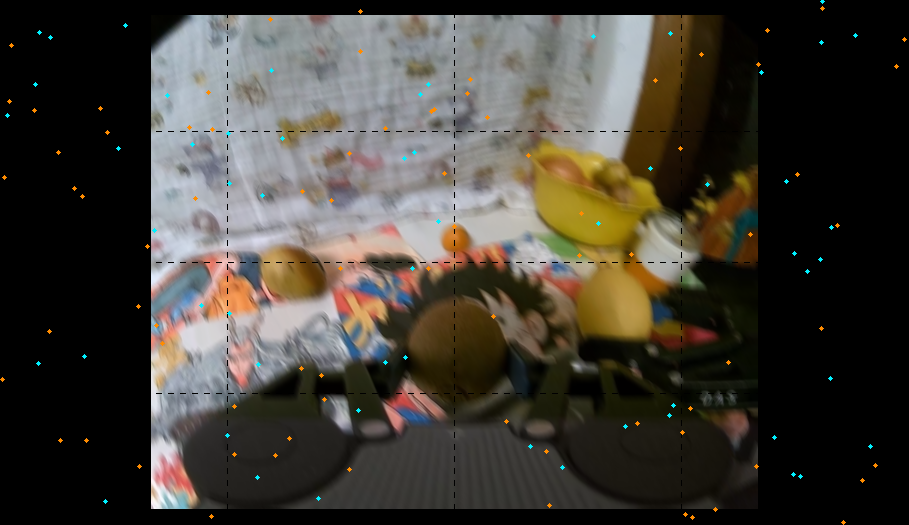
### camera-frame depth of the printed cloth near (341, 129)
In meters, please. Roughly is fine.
about 0.25 metres

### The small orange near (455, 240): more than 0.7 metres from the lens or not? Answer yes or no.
no

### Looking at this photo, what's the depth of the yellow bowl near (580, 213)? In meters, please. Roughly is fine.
about 0.33 metres

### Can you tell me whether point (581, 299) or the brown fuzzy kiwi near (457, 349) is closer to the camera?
the brown fuzzy kiwi near (457, 349)

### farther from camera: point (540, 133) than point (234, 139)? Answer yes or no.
yes

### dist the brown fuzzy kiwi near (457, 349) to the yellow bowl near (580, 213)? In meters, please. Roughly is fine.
about 0.28 metres

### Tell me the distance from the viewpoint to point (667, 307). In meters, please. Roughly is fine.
about 0.17 metres

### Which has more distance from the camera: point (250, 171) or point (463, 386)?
point (250, 171)

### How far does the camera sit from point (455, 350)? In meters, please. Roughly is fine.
about 0.13 metres

